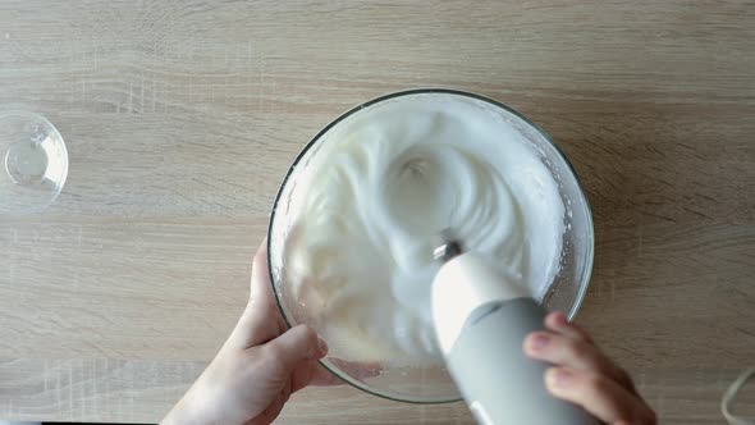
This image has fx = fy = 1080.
What would you say the width of the clear glass mixing bowl seen at column 434, row 375 is (centimeters)? No need to be exact. Number only.

24

